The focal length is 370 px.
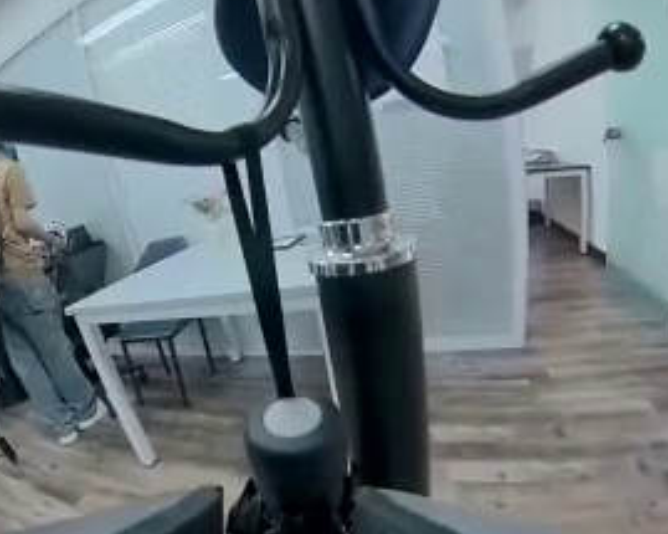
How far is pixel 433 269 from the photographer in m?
1.875

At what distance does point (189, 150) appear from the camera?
0.104 meters

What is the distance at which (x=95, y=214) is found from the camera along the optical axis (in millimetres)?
2252

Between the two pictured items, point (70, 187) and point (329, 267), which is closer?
point (329, 267)

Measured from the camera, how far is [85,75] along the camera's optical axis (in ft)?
6.414

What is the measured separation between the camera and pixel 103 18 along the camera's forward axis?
5.961ft

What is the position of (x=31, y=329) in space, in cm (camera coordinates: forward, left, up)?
(145.0, 146.4, -27.5)

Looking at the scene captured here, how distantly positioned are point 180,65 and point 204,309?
60.25 inches

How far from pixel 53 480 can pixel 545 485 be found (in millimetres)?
2023

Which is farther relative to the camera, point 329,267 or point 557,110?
point 557,110

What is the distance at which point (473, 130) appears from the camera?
64.31 inches

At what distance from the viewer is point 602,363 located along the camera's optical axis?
1.560 metres

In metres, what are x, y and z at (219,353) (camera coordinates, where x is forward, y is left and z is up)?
(2.197, 0.707, -0.537)

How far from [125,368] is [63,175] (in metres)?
1.457

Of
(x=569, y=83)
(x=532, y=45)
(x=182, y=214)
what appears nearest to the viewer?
(x=569, y=83)

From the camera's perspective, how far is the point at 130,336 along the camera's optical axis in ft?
5.566

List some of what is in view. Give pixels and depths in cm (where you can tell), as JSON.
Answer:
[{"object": "umbrella", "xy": [296, 450]}, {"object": "free hook", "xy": [579, 60], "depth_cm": 14.1}, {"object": "rack", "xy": [361, 353], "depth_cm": 17.6}]

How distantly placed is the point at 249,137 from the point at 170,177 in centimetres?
215.9
